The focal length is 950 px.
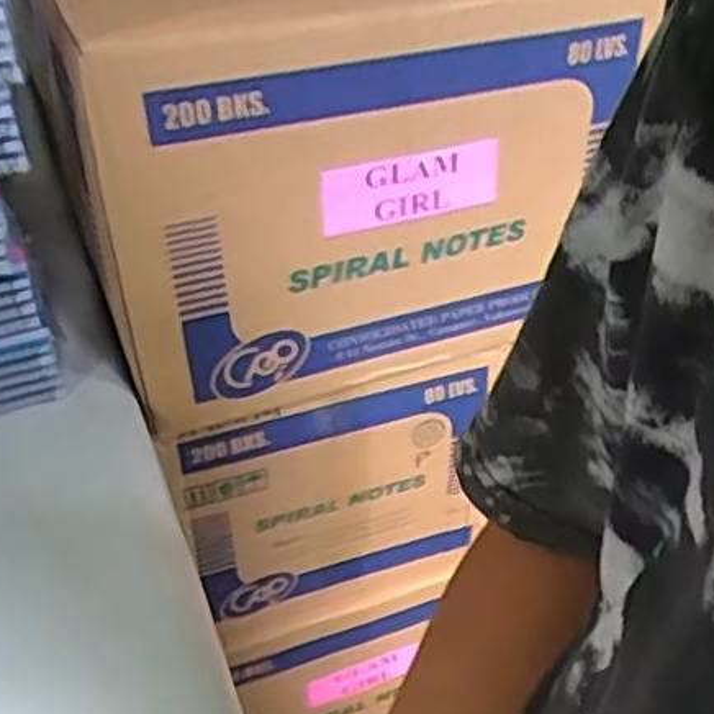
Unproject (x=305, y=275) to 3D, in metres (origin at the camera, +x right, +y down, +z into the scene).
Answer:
(-0.037, -0.058, 0.691)

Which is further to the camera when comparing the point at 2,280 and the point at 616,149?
the point at 2,280

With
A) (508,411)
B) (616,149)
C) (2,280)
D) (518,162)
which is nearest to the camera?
(616,149)

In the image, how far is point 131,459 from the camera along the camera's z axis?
2.114 feet

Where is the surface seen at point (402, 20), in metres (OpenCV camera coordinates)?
(0.030, -0.215, 0.621)

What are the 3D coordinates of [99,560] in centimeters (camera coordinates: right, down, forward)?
(-15.4, 12.3, 57.6)

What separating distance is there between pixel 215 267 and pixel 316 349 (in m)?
0.109

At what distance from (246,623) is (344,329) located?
35.6 cm

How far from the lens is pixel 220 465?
2.611ft

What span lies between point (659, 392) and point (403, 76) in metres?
0.456

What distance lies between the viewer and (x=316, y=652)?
98.6 cm

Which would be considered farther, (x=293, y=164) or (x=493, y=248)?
(x=493, y=248)

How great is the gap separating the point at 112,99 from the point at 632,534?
1.386 feet

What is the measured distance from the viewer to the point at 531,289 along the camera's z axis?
0.786 m

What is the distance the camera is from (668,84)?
21.0 cm

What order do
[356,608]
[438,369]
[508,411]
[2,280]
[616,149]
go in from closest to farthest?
[616,149]
[508,411]
[2,280]
[438,369]
[356,608]

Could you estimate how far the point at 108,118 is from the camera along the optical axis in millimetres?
568

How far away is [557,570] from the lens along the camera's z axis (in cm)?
34.0

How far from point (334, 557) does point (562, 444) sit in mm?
644

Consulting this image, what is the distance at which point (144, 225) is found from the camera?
62.4 centimetres

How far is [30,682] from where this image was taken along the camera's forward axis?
1.697 feet

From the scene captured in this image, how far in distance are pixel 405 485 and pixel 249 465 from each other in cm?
16.5

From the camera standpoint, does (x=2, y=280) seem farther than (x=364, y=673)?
No
